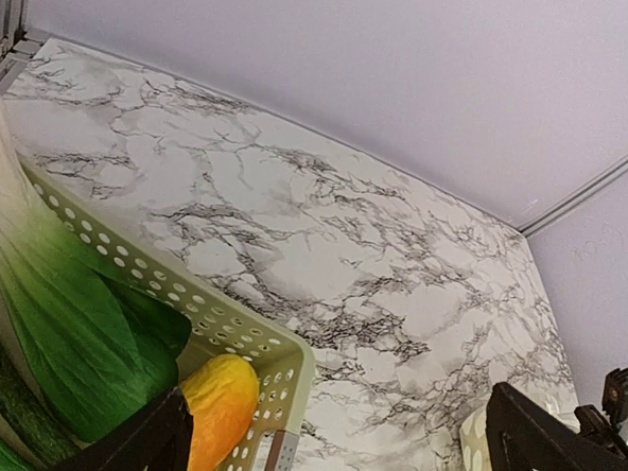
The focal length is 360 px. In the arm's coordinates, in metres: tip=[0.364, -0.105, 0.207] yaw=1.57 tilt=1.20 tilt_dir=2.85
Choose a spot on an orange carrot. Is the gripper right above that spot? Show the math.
Orange carrot: pixel (216, 407)
Spot straight below the gripper: (177, 431)
Offset right in the picture ≈ 0.011 m
Offset up in the picture ≈ 0.017 m
Picture right, in the arm's axes = (cos(yaw), sin(yaw)) = (cos(1.57), sin(1.57)) = (0.001, 1.000)
Picture up, in the arm's axes = (-sin(yaw), cos(yaw)) = (-1.000, 0.001)
Move = offset right · picture right + offset up · picture up = 0.011 · (0.001, 1.000) + 0.017 · (-1.000, 0.001) = (-0.017, 0.011) m
Target = tip + move = (0.364, -0.105) + (-0.017, 0.011) = (0.347, -0.094) m
Length of the move = √((-0.017)² + 0.011²) = 0.02025 m
Lined up (within 0.02 m)? 0.02025 ≥ 0.02, so no
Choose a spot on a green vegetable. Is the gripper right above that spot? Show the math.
Green vegetable: pixel (63, 321)
Spot straight below the gripper: (177, 431)
Offset right in the picture ≈ -0.094 m
Offset up in the picture ≈ 0.038 m
Picture right, in the arm's axes = (cos(yaw), sin(yaw)) = (cos(1.57), sin(1.57)) = (0.001, 1.000)
Picture up, in the arm's axes = (-sin(yaw), cos(yaw)) = (-1.000, 0.001)
Move = offset right · picture right + offset up · picture up = -0.094 · (0.001, 1.000) + 0.038 · (-1.000, 0.001) = (-0.038, -0.094) m
Target = tip + move = (0.364, -0.105) + (-0.038, -0.094) = (0.326, -0.199) m
Length of the move = √((-0.038)² + (-0.094)²) = 0.101 m
Lined up (within 0.02 m)? 0.101 ≥ 0.02, so no
